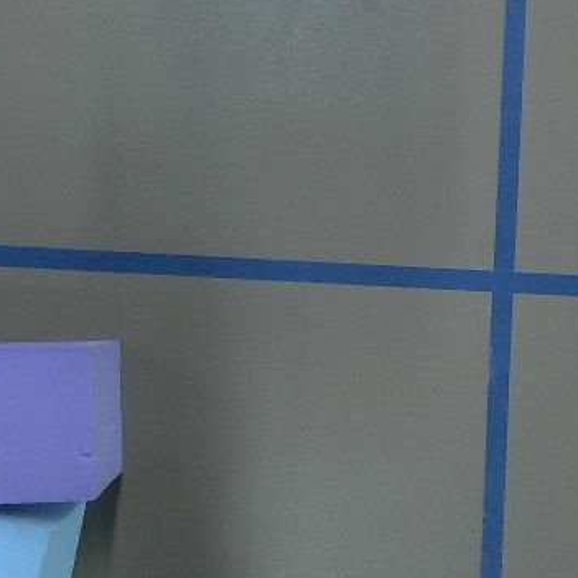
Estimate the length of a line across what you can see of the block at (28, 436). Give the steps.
Actual size ≈ 6.0 cm
Edges: (26, 344), (30, 501)
Size in pixels = √((30 − 26)² + (501 − 344)²) = 157 px
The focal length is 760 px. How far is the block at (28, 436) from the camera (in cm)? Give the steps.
Depth = focal length × actual size ÷ size in pixels = 760 × 6.0 ÷ 157 = 29.0 cm
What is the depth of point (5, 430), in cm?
29.6
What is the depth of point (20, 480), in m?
0.295
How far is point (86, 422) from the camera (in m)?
0.297
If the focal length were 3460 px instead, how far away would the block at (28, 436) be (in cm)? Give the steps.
Depth = focal length × actual size ÷ size in pixels = 3460 × 6.0 ÷ 157 = 132.2 cm
